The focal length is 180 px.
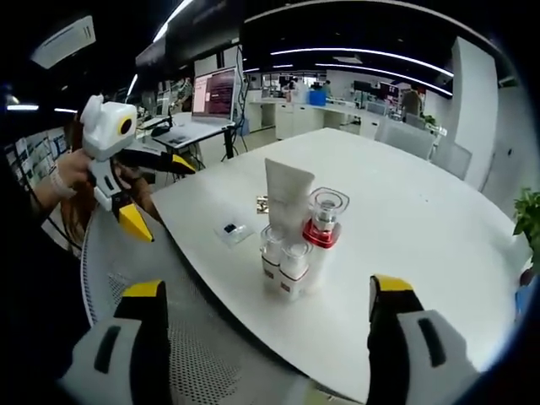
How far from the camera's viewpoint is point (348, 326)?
0.190m

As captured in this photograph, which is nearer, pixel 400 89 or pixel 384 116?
pixel 384 116

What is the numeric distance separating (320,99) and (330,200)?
2.918 meters

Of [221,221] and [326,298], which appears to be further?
[221,221]

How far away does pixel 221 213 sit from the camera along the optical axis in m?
0.411

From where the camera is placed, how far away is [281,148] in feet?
2.487

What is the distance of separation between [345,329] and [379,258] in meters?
0.157

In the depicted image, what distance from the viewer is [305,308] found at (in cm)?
22.3

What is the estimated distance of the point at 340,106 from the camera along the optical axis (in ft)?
8.831

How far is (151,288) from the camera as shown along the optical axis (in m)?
0.077

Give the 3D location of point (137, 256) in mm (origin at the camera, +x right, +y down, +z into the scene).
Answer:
(-283, 117, 297)

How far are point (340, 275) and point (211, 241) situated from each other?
0.820ft

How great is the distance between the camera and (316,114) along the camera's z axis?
2468 mm

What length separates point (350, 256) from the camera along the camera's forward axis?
29.2 centimetres

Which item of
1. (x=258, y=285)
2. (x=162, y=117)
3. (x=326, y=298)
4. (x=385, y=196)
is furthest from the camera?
(x=162, y=117)

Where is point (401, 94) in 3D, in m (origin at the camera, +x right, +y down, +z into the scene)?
(3.155, -2.564, 2.724)

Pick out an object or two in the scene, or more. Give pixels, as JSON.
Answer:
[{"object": "mesh chair", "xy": [194, 337]}]

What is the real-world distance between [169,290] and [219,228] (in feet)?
0.562
